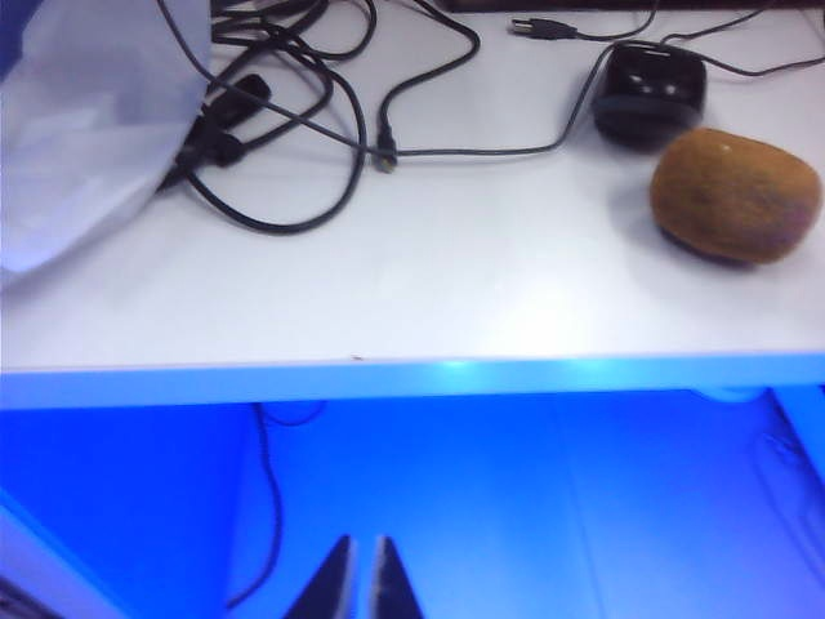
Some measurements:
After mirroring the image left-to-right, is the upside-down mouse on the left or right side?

left

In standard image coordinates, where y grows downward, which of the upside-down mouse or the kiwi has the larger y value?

the kiwi

